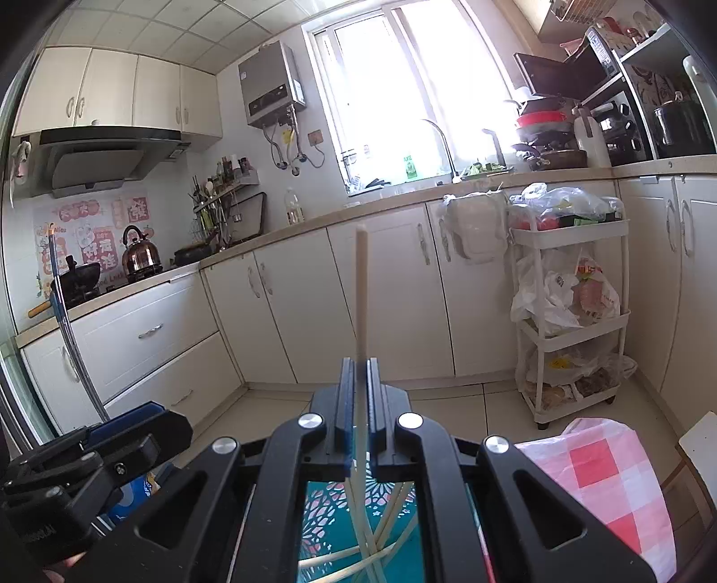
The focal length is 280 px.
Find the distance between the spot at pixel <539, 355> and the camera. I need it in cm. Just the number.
63.5
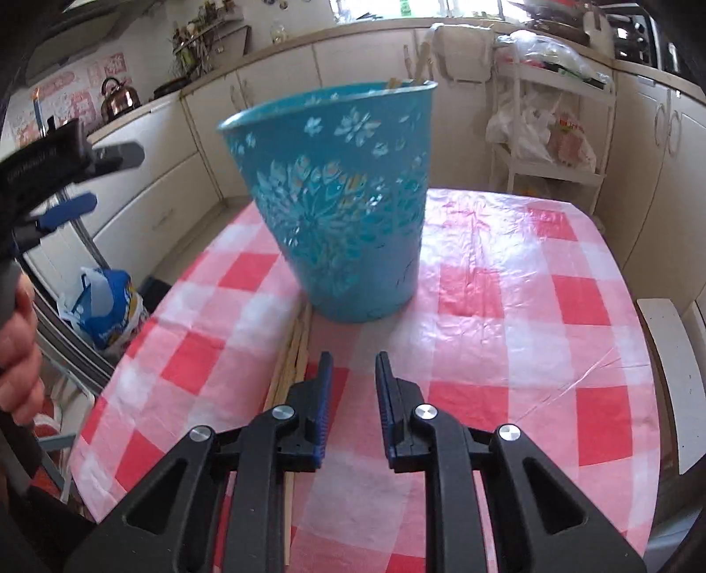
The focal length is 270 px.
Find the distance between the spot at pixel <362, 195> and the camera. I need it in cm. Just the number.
12.3
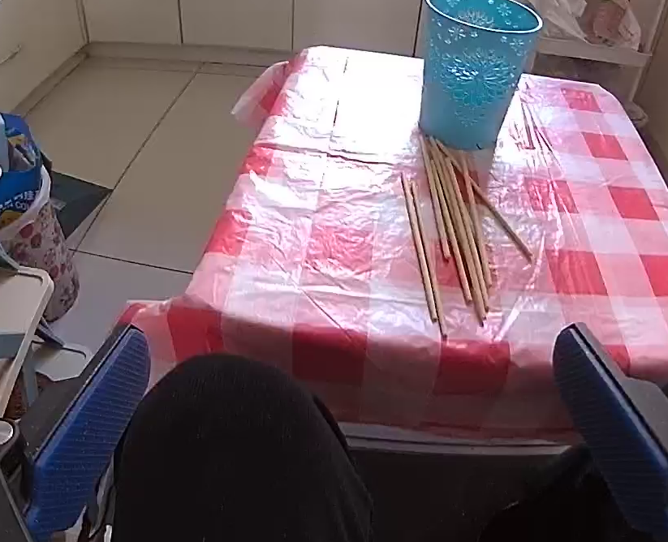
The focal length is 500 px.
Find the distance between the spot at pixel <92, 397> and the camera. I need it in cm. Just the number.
9.0
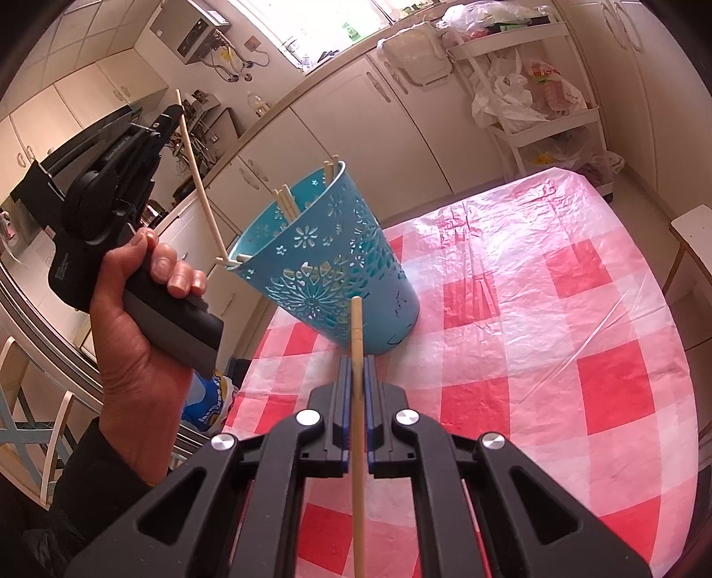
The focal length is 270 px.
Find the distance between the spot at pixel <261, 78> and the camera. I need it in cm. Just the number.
115.0
